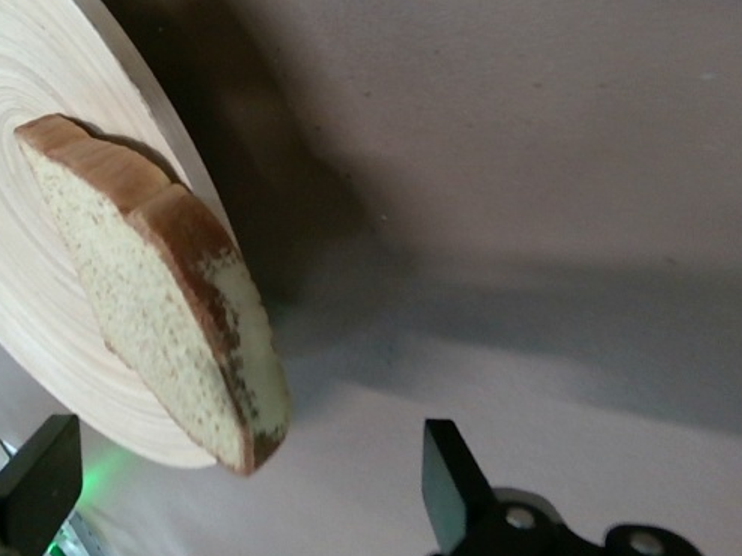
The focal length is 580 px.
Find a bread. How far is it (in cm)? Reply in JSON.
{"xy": [165, 280], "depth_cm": 15.3}
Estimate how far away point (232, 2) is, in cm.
17.5
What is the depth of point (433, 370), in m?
0.20
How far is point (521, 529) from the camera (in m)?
0.10
